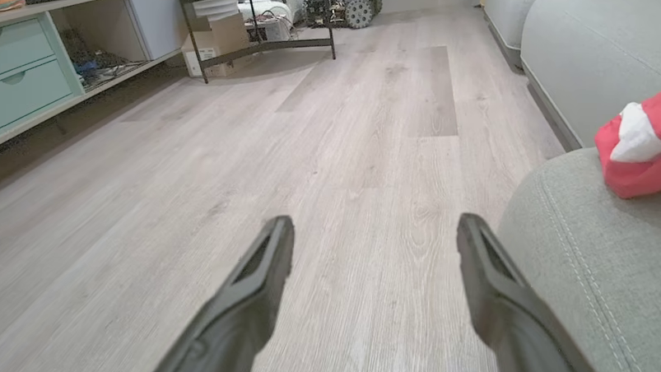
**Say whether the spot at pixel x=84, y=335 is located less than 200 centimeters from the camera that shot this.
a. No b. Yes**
b

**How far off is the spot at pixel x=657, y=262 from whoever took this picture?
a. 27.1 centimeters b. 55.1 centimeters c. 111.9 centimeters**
a

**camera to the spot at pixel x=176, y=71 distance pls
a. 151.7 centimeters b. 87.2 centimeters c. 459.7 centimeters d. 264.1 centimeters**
d

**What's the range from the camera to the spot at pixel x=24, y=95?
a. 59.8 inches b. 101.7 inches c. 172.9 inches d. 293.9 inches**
a

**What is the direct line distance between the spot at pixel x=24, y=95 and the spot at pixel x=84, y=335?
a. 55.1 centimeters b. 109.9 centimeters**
b

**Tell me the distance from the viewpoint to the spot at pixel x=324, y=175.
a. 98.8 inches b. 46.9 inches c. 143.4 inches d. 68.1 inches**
b

